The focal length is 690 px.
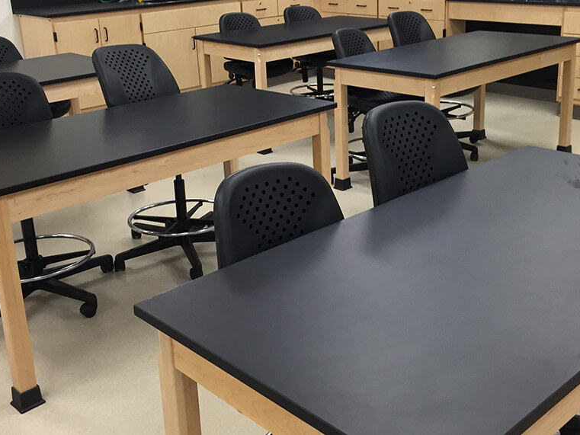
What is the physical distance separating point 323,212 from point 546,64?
306 cm

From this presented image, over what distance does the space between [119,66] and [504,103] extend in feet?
12.6

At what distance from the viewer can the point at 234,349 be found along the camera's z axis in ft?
4.04

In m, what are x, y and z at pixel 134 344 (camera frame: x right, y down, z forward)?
(-0.60, 0.49, 2.65)

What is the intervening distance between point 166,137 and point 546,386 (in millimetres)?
1805

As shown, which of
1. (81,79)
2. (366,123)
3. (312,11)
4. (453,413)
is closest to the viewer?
(453,413)

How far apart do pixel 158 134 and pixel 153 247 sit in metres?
0.85

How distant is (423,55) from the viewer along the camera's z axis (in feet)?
13.2

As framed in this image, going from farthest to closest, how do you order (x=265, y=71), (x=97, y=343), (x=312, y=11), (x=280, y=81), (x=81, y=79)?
(x=280, y=81) > (x=312, y=11) > (x=265, y=71) > (x=81, y=79) > (x=97, y=343)

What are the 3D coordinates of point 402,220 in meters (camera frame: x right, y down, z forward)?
(0.29, 0.01, 1.75)

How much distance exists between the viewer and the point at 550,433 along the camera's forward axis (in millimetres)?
1127

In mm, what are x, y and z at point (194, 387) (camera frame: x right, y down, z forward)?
(-201, 359, 1461)

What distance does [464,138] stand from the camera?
4.99 m

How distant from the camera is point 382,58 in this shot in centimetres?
401

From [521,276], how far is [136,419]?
1372mm

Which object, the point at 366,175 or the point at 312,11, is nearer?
the point at 366,175

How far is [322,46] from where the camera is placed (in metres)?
5.13

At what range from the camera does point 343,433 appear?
100 cm

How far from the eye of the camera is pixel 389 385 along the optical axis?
3.59ft

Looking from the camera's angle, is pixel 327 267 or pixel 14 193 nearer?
pixel 327 267

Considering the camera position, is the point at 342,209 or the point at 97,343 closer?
the point at 97,343

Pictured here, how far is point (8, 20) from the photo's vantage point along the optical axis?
235 inches

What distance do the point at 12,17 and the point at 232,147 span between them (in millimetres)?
4212
